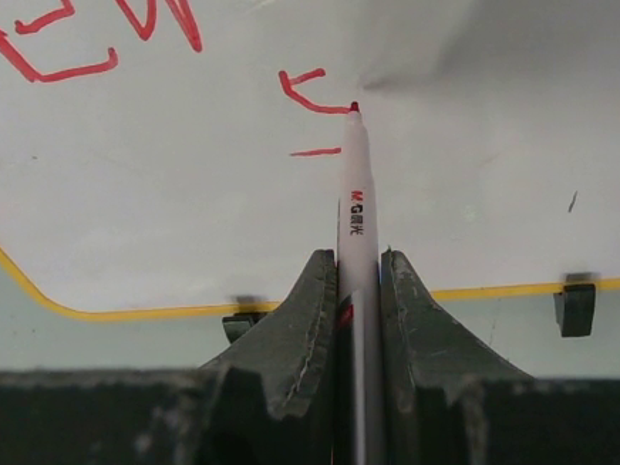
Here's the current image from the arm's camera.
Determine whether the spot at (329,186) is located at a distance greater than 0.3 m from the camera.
Nope

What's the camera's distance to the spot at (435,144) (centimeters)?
About 20.8 cm

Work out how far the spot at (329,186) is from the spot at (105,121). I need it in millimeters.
About 82 mm

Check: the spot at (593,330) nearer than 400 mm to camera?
Yep

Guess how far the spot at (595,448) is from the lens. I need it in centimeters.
About 3.2 cm

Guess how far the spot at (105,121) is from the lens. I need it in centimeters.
About 21.6 cm

